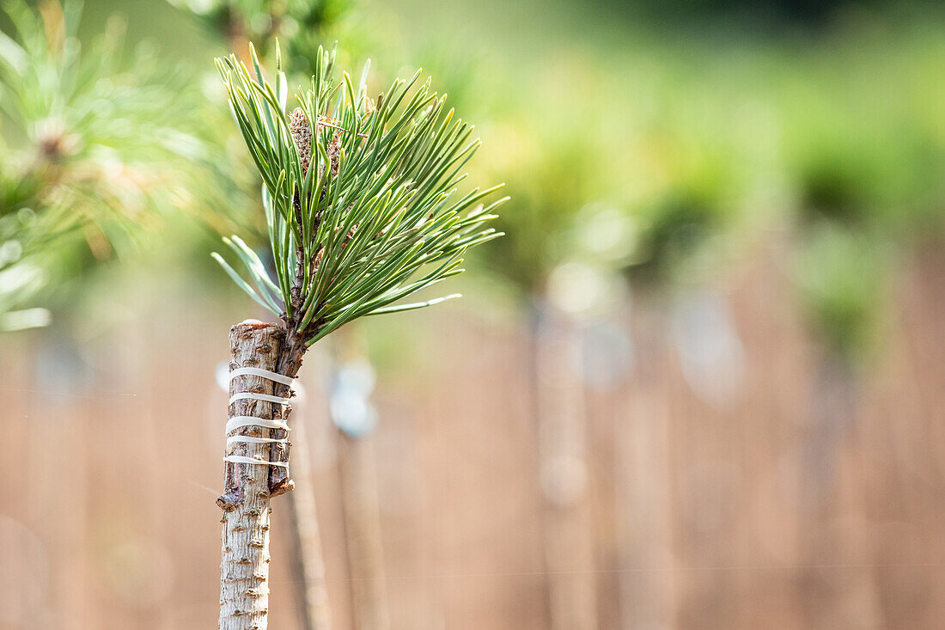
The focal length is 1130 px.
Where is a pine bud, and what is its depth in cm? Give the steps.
Position in the image: (301, 137)
Edge pixels: (296, 107), (307, 171)
Size in the image = √((307 - 296)² + (171 - 107)²) = 65 px
Physical size ≈ 2.1 cm
Depth = focal length · physical size / size in the image = 1130 · 2.1 / 65 = 36.5 cm
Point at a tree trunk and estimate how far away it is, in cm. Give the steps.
Position in the image: (247, 485)
Edge pixels: (242, 629), (253, 320)
Size in the image = √((253 - 242)² + (629 - 320)²) = 309 px
Physical size ≈ 9.5 cm
Depth = focal length · physical size / size in the image = 1130 · 9.5 / 309 = 34.7 cm
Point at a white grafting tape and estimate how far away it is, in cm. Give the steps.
Position in the image: (255, 420)
Edge pixels: (252, 462), (261, 368)
Size in the image = √((261 - 252)² + (462 - 368)²) = 94 px
Physical size ≈ 2.9 cm
Depth = focal length · physical size / size in the image = 1130 · 2.9 / 94 = 34.9 cm
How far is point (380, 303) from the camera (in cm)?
35.7
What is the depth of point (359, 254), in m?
0.362
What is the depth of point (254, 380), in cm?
34.8
